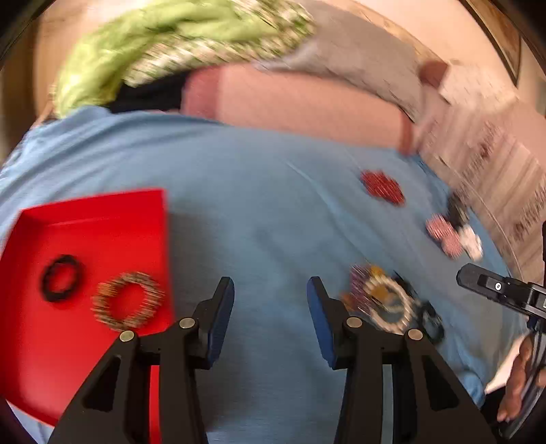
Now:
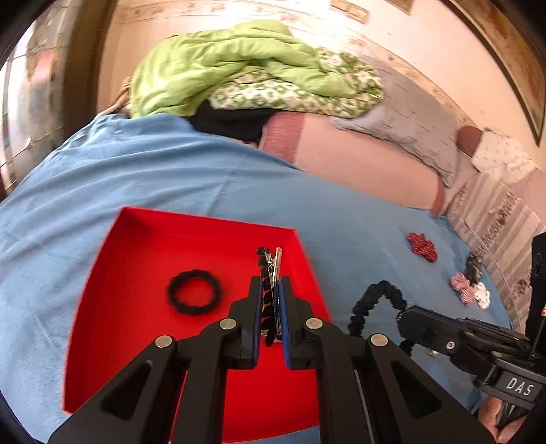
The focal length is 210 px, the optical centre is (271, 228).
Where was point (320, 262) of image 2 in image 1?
[210, 222]
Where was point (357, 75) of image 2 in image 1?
[278, 13]
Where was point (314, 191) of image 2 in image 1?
[232, 142]
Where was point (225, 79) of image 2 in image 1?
[135, 54]
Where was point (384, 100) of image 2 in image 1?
[318, 34]
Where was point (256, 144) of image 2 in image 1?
[177, 110]
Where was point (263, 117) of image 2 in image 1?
[180, 80]
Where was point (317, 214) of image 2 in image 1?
[226, 165]
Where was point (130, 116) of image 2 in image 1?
[58, 120]
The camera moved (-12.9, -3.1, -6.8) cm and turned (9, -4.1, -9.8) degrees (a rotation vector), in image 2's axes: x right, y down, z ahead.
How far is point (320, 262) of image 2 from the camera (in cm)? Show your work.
Match in image 1: (210, 222)
Lens distortion: small
With the camera's turn undone = (210, 222) rotated by (-9, 4.1, 9.8) degrees = (225, 246)
Shift in x = 225 - 320 = -95 px
Pixels from centre = 225 - 271 = -46 px
Depth = (focal length · move right - pixels from centre · move ahead) / shift = (210 · (-12.9) - (-46) · (-6.8)) / (-95) = (-2709 - 312.8) / (-95) = -3021.8 / (-95) = 31.8 cm
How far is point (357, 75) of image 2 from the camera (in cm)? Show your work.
Match in image 1: (278, 13)
Lens distortion: too large to triangulate
Depth by eye ≈ 50.5 cm
